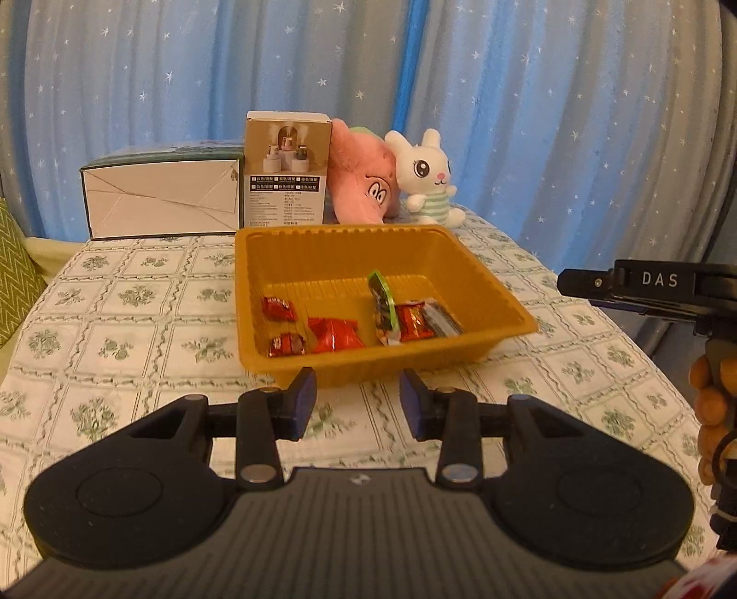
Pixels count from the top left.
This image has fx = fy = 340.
Of the white bunny at pixel (426, 177) and the orange tray at pixel (502, 299), which is a longer way from the camera? Answer: the white bunny
Compute the depth of the white box at pixel (160, 197) in camera coordinates. Answer: 44.5cm
Is the pink plush at pixel (363, 179) more remote from the camera than the point at (479, 267)? Answer: yes
Seen from the camera, which is farther off, the green-rimmed packet at pixel (382, 299) or the tall carton at pixel (287, 170)? Answer: the tall carton
distance from camera to the point at (91, 155)? Answer: 71.8cm
what is distance of the point at (470, 310) to the camera Answer: 38.1cm
Guess how far the point at (369, 326) is from the lens. Answer: 36.1cm
